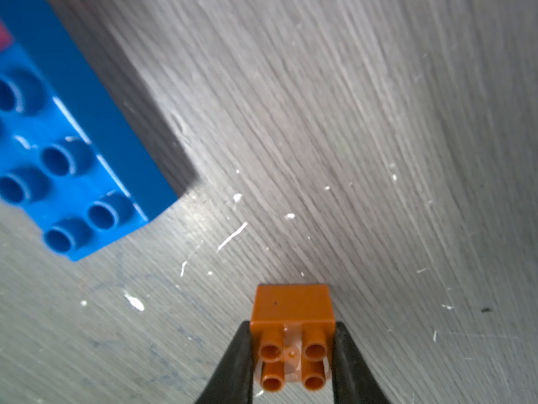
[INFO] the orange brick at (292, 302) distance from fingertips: 16 millimetres
